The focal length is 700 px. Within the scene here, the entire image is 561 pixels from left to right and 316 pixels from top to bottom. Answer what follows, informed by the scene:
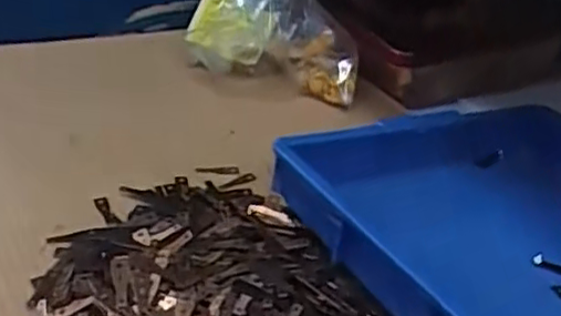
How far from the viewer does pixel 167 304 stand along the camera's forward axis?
38.0 cm

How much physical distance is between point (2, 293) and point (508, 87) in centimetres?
57.7

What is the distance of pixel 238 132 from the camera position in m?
0.684

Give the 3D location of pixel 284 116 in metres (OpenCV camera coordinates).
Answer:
(0.004, -0.041, 0.700)

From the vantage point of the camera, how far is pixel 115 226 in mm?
490

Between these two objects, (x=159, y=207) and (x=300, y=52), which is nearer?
(x=159, y=207)

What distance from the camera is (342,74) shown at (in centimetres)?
67.7

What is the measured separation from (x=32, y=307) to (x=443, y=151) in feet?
1.079

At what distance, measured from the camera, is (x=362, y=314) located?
0.406 meters

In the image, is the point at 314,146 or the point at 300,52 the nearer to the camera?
the point at 314,146

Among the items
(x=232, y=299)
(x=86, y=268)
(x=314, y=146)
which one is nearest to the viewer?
(x=232, y=299)

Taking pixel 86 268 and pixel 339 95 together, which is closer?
pixel 86 268

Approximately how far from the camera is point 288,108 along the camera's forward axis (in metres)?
0.691

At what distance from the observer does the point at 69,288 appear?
0.421 m

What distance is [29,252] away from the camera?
45.7 cm

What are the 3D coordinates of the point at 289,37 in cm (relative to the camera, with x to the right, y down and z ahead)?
(0.9, -11.7, 67.8)

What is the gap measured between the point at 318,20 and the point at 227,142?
0.499 ft

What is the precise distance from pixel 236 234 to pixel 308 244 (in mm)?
48

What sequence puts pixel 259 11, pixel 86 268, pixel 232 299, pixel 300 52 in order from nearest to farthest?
pixel 232 299, pixel 86 268, pixel 259 11, pixel 300 52

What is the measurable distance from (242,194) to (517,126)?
0.790 feet

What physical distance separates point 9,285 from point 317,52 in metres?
0.395

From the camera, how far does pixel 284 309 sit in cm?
38.8

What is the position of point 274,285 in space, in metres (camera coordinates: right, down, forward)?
(-0.003, 0.073, 0.402)
